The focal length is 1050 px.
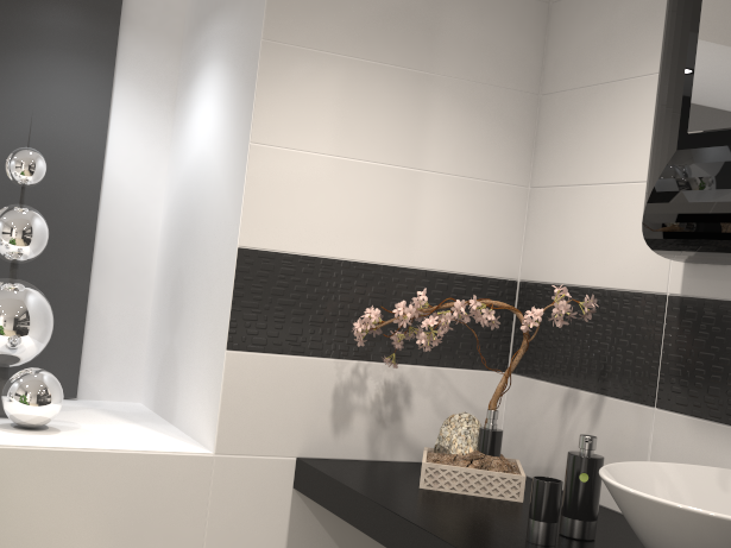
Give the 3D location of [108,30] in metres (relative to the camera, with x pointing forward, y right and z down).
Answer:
(3.44, -0.85, -0.81)

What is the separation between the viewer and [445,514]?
7.95 feet

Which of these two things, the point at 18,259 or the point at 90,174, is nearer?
the point at 18,259

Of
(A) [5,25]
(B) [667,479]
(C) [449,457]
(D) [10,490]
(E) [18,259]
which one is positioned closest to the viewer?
(B) [667,479]

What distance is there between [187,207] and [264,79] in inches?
25.3

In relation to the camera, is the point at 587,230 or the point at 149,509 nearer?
the point at 149,509

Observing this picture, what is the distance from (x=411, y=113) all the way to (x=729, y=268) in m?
1.00

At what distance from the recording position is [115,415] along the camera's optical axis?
3239 mm

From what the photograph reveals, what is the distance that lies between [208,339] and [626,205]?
119cm

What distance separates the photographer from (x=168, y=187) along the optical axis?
354cm

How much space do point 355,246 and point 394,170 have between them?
246 mm

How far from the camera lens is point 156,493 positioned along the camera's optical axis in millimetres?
2742

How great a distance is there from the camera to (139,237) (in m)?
3.54

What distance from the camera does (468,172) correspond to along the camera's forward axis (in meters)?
3.10

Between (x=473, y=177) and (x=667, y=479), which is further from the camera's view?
(x=473, y=177)

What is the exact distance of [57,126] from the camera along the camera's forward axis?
338cm

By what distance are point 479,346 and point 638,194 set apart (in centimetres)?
58

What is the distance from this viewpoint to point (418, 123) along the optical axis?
119 inches

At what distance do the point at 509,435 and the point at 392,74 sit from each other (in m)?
1.12

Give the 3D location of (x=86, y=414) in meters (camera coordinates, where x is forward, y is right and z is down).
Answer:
(3.19, -0.86, 0.43)

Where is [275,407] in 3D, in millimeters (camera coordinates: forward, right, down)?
(2875, -248, 364)

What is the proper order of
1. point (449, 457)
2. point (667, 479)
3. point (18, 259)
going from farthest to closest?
1. point (18, 259)
2. point (449, 457)
3. point (667, 479)

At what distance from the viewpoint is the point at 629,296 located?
2.74 metres
